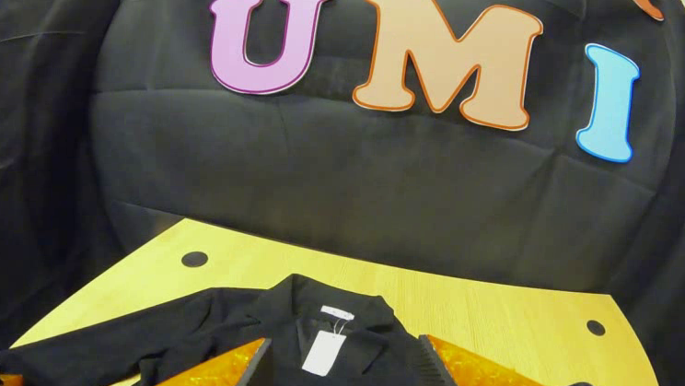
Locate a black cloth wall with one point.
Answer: [347, 181]
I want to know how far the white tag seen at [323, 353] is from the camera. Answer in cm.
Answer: around 35.8 centimetres
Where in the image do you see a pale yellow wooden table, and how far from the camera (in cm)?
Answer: [513, 320], 46.2 centimetres
